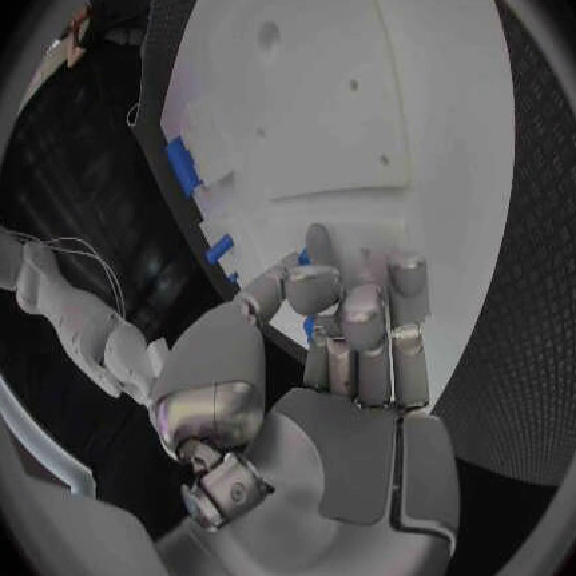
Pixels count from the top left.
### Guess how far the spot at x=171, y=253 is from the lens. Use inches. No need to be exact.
24 in

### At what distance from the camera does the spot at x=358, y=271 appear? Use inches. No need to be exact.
5 in

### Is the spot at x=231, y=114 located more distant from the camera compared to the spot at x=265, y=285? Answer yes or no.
Yes

